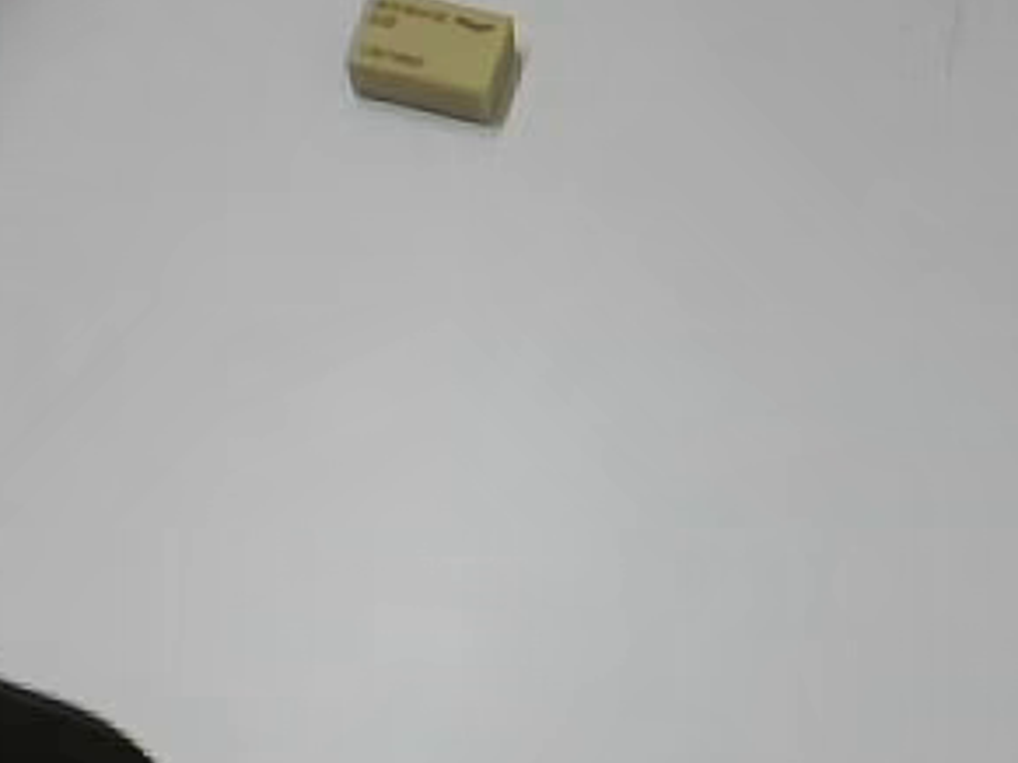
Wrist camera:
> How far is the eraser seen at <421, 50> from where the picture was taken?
The eraser seen at <421, 50> lies at roughly 14.3 in from the camera.
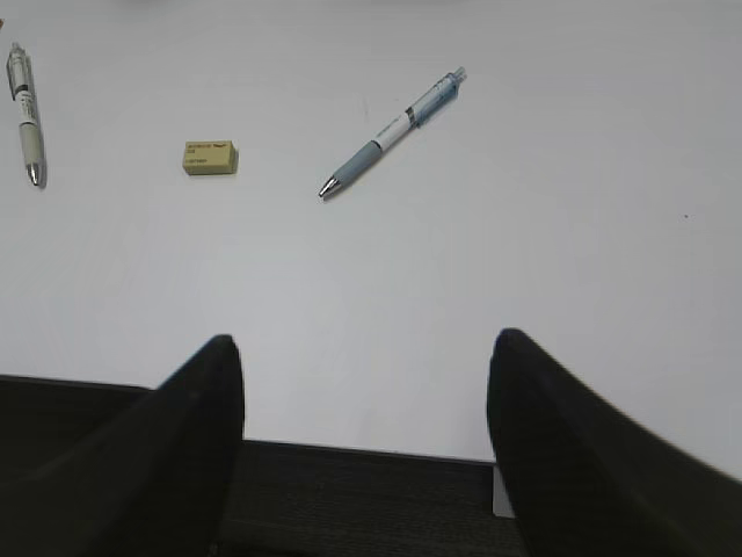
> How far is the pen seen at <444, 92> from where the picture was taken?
The pen seen at <444, 92> lies at roughly 15.9 in from the camera.
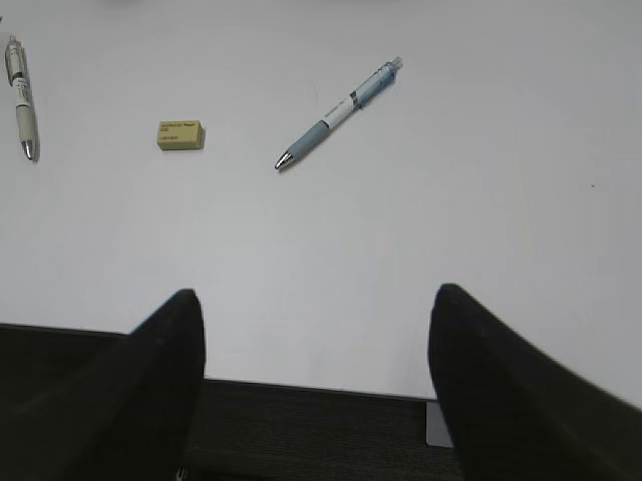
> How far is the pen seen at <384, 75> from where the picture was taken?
The pen seen at <384, 75> lies at roughly 15.9 in from the camera.
